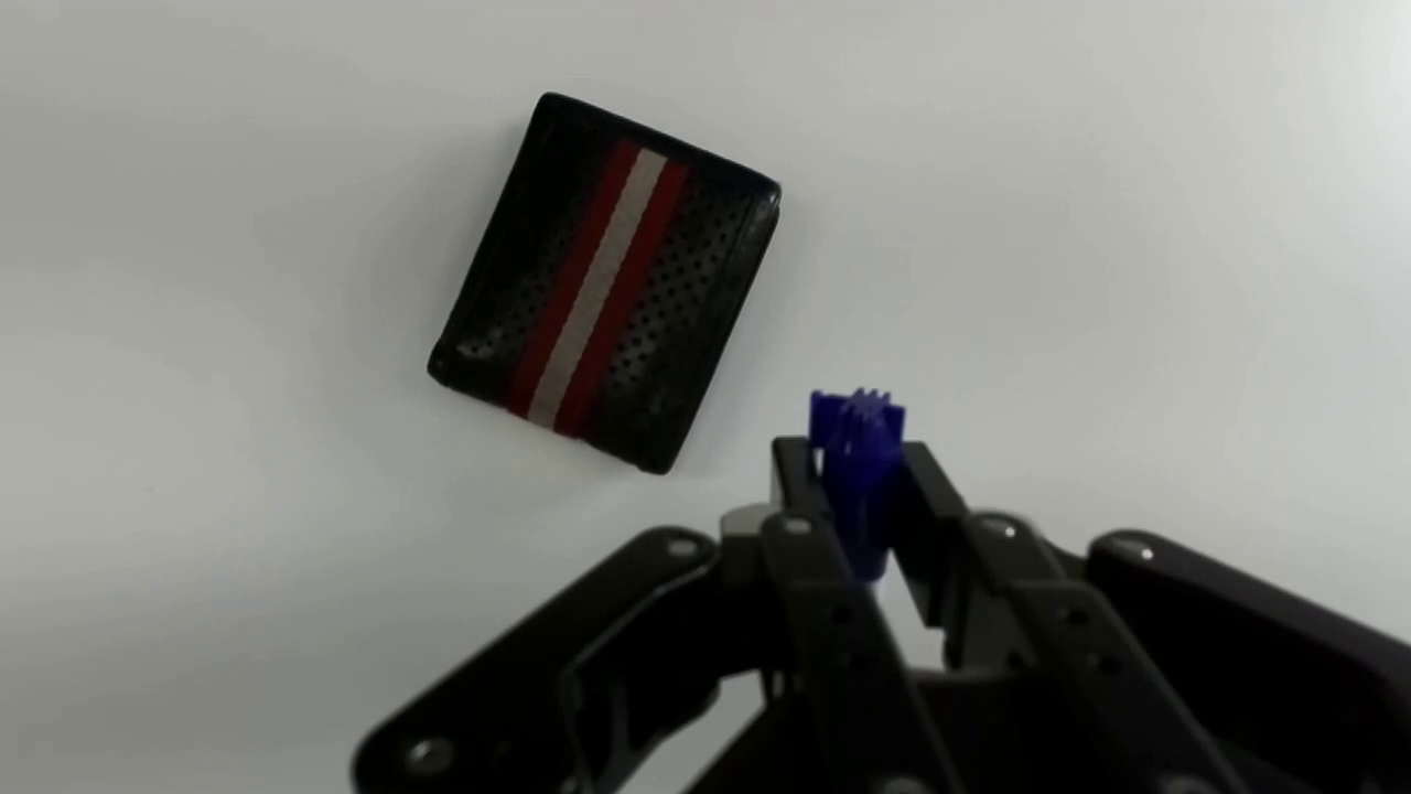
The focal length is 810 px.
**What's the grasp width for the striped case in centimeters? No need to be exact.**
9

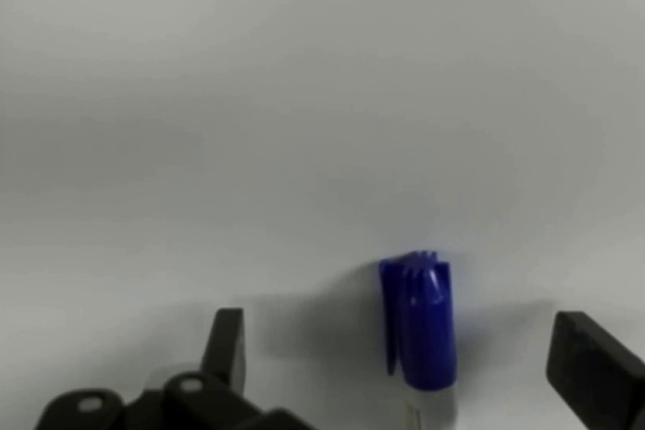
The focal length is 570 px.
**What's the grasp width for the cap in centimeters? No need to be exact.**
2

